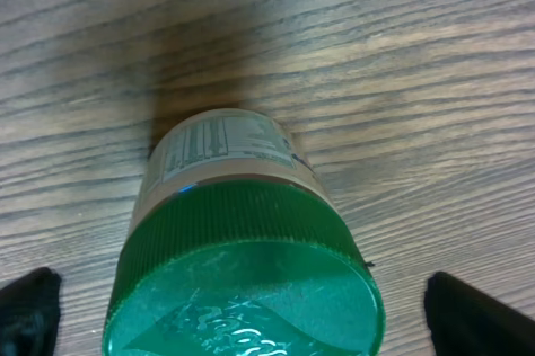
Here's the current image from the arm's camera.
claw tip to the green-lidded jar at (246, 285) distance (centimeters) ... 2.2
